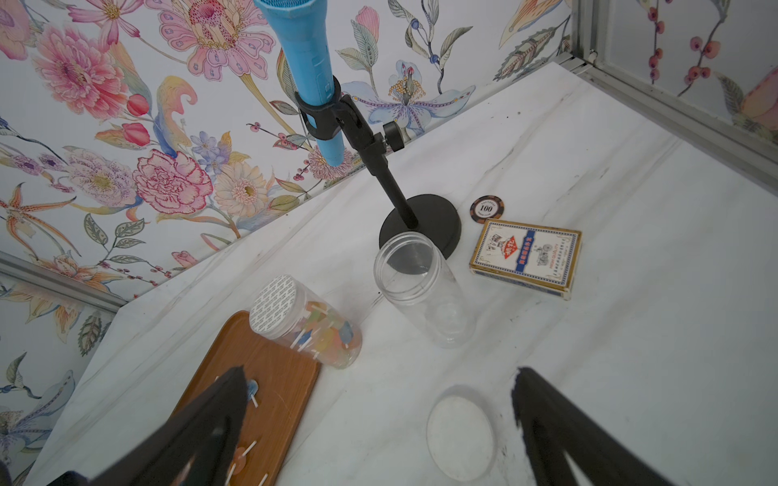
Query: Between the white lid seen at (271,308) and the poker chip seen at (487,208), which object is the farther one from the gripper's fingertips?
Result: The poker chip
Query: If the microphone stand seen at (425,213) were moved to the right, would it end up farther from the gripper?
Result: Yes
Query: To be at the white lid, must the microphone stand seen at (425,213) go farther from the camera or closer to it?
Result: Closer
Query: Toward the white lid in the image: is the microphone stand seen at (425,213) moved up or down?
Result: Down
